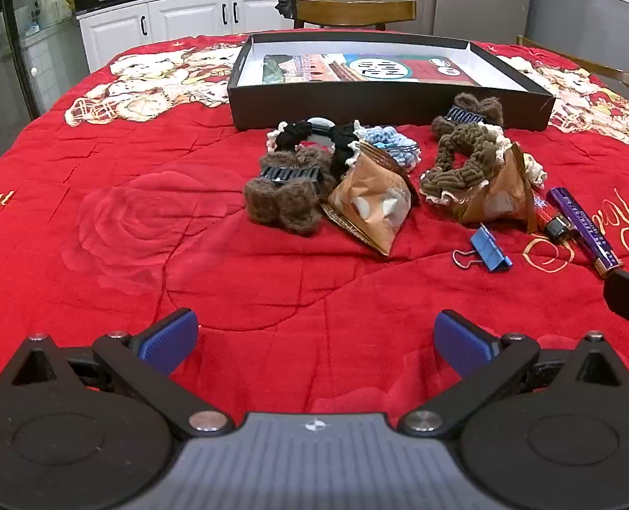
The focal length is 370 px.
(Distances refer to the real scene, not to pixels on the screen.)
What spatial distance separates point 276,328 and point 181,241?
84 mm

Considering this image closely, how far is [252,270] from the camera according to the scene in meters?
0.190

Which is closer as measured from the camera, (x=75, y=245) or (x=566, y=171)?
(x=75, y=245)

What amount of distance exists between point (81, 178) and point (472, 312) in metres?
0.302

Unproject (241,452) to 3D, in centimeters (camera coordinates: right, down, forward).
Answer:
(-1.2, 3.3, 5.4)

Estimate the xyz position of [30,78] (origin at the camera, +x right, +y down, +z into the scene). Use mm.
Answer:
(-1430, -846, 1244)

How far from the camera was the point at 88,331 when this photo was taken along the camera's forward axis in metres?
0.159

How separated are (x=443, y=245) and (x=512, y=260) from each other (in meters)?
0.044

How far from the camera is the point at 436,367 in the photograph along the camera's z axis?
150 millimetres

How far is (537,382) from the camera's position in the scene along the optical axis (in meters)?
0.082

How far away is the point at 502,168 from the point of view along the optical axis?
0.620 feet

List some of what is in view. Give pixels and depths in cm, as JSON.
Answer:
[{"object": "shallow black box", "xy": [380, 104], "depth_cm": 29.1}, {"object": "purple lighter", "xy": [583, 230], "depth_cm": 19.7}, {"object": "blue binder clip", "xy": [489, 247], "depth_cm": 18.8}]

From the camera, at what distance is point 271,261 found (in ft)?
0.637

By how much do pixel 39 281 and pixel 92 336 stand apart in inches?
2.62

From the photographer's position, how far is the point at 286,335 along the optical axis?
16.3 centimetres

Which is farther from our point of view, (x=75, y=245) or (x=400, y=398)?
(x=75, y=245)

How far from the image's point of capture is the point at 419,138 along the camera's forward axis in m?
0.289
